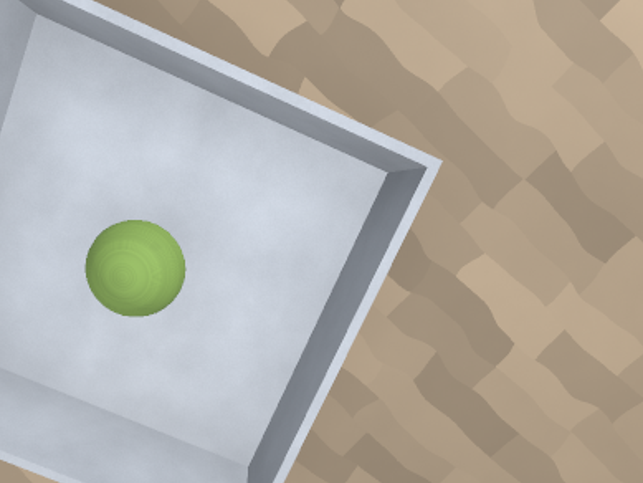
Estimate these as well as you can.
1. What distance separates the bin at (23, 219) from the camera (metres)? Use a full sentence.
The camera is separated from the bin at (23, 219) by 0.217 m.
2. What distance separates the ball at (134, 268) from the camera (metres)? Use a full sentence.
The camera is separated from the ball at (134, 268) by 0.184 m.
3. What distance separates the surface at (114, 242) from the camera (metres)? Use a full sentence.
The camera is separated from the surface at (114, 242) by 0.187 m.
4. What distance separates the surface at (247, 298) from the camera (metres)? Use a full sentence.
The camera is separated from the surface at (247, 298) by 0.233 m.
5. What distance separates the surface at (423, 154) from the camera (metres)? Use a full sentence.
The camera is separated from the surface at (423, 154) by 0.178 m.
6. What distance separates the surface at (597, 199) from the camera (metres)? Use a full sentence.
The camera is separated from the surface at (597, 199) by 0.251 m.
